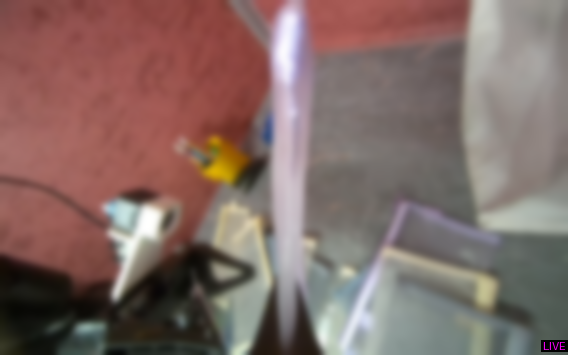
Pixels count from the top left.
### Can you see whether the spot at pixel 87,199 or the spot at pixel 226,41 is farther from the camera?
The spot at pixel 226,41

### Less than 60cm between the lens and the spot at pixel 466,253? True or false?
True

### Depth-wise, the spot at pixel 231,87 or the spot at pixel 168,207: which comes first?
The spot at pixel 168,207

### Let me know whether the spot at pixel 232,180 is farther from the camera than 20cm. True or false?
True

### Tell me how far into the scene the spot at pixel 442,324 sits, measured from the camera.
~24.6cm

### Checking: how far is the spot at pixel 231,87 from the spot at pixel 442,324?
~69.7cm

